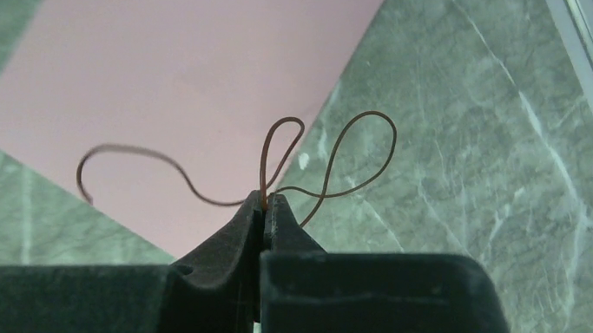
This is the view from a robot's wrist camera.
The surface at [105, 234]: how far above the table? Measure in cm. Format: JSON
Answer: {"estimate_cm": 0.0}
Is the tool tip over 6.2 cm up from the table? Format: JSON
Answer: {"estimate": true}
